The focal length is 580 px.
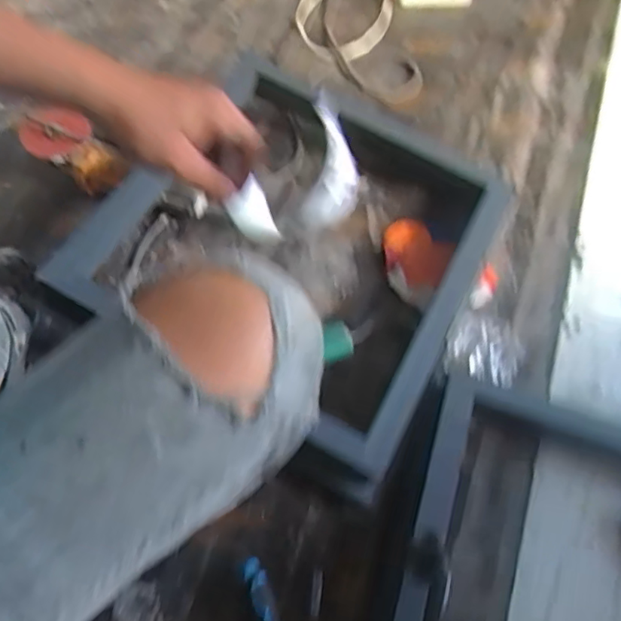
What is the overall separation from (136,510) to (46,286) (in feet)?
1.578

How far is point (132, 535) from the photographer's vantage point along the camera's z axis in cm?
28.8

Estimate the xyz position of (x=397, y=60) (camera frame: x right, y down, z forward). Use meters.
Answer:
(0.162, -0.482, 1.195)

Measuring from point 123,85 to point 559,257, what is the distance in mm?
739

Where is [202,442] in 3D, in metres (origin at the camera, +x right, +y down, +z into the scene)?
(-0.056, 0.069, 0.290)

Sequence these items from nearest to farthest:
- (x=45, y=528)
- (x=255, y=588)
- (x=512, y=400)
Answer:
(x=45, y=528) → (x=255, y=588) → (x=512, y=400)

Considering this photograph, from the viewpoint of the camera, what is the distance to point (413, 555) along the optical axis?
2.022 feet

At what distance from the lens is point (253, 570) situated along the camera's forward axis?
2.017 ft

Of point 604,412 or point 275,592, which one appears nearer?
point 275,592

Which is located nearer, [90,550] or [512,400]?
[90,550]

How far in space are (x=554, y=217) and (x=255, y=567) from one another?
2.446ft

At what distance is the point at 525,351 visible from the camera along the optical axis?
841 mm

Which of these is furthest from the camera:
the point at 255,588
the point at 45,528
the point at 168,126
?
the point at 255,588

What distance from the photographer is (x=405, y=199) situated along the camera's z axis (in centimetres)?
106.8

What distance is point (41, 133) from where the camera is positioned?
847mm

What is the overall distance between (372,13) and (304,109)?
413mm

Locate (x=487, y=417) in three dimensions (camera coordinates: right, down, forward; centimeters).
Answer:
(21.9, 13.7, 75.5)

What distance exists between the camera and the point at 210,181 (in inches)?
16.73

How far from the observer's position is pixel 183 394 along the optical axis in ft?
0.935

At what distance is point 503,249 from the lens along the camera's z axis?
3.061 feet

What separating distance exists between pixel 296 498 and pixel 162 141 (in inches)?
17.97

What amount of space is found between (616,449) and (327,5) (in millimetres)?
992

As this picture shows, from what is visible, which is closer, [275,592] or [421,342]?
[275,592]
